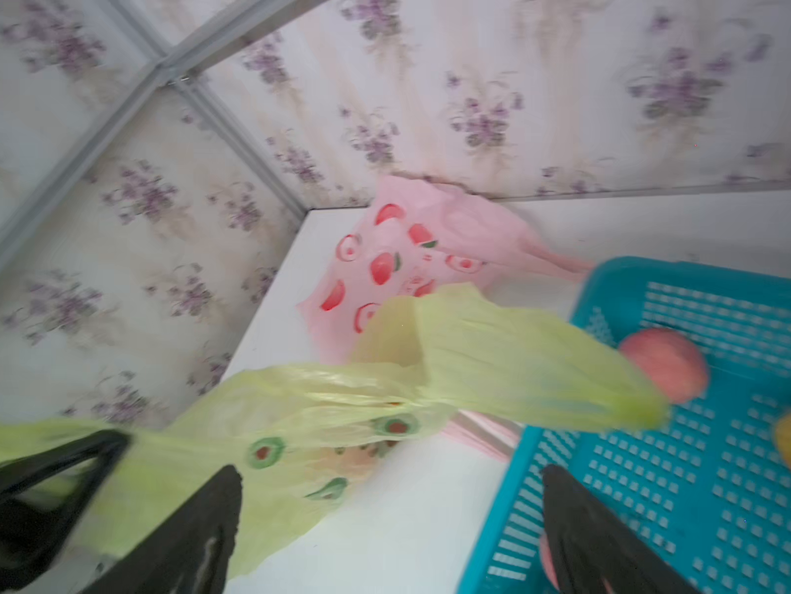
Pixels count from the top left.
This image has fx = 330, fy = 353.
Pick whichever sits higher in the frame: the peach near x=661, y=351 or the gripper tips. The peach near x=661, y=351.
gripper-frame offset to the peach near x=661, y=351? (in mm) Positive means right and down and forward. [+261, +100, +202]
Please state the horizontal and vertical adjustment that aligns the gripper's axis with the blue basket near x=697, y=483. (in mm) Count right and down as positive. [+285, +195]
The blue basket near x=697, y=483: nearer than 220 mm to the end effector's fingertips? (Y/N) N.
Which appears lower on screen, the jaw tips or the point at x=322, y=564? The point at x=322, y=564.
